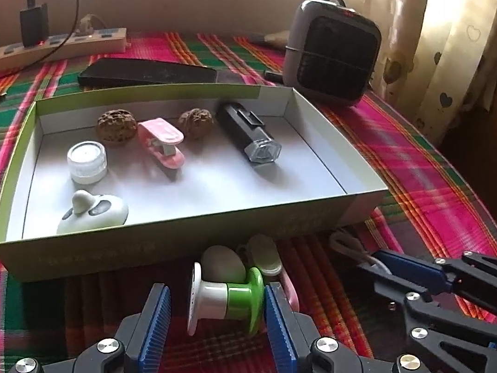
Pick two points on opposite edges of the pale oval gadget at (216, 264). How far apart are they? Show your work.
True span ~ 2.1 cm
Endpoints: (200, 264), (243, 264)
Apparent span = 243 - 200 = 43 px
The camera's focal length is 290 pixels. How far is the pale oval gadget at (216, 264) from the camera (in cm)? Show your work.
Distance = focal length * true span / apparent span = 290 * 2.1 / 43 = 14.2 cm
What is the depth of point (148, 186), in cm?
18.6
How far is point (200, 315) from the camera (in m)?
0.115
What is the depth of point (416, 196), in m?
0.240
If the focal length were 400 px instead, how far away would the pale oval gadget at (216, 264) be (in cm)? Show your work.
Distance = focal length * true span / apparent span = 400 * 2.1 / 43 = 19.5 cm
